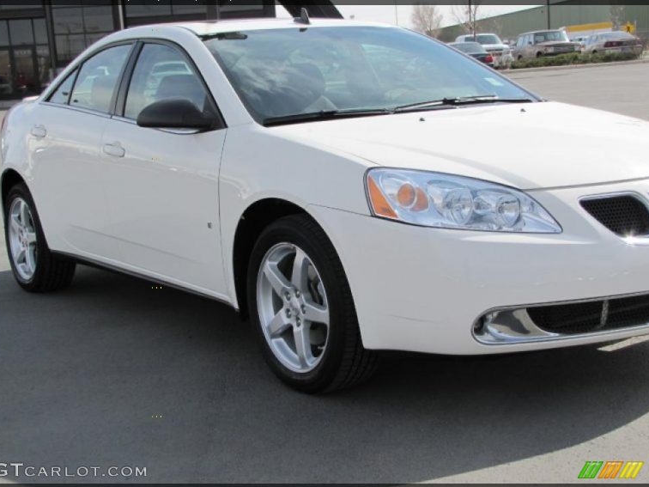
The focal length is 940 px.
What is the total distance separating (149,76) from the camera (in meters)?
5.14

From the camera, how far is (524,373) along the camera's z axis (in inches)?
165

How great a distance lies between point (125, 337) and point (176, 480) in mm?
1983

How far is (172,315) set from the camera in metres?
5.60

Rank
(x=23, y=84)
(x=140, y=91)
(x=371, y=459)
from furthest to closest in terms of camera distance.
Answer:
(x=23, y=84) > (x=140, y=91) > (x=371, y=459)

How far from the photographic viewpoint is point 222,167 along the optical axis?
14.0 ft

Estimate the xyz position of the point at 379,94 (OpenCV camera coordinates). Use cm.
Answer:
(28, -74, 466)

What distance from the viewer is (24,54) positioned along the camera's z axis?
3902 centimetres

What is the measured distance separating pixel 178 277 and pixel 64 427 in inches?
43.4

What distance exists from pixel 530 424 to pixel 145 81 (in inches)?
112

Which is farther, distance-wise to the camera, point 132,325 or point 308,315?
point 132,325

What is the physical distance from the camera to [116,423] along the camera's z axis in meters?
3.88

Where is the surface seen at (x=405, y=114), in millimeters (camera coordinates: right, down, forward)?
(382, -607, 4415)

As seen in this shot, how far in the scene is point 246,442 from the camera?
360 centimetres

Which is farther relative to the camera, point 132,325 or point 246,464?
point 132,325

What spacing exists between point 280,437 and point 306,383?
1.32ft

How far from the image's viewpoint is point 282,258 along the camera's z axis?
13.5ft

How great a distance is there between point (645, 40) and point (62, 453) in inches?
1808

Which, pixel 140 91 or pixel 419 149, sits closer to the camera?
pixel 419 149

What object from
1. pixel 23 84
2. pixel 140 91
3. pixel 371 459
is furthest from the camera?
pixel 23 84

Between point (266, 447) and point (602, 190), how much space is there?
1.60 m

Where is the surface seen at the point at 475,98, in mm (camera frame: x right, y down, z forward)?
(776, -748, 4829)

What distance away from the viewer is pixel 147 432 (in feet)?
12.4
